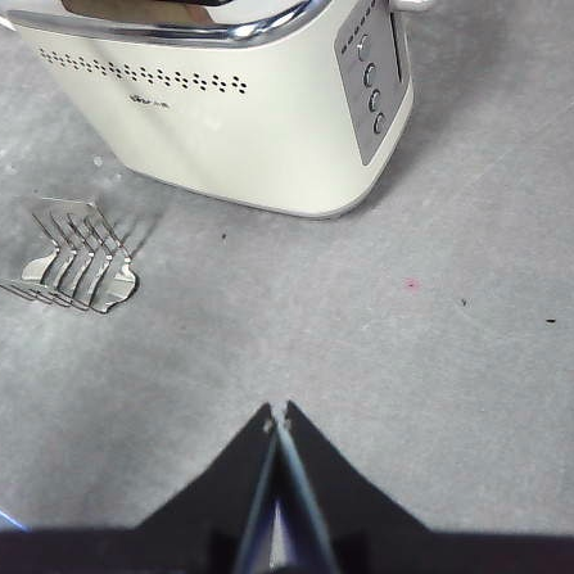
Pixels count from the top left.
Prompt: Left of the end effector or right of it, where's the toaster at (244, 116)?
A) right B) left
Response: B

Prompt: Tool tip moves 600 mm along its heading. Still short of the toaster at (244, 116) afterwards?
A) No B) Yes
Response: A

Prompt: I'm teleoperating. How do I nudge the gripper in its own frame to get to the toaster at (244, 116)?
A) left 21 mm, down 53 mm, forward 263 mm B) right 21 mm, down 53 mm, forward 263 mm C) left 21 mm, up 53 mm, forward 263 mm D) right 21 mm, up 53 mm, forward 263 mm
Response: C

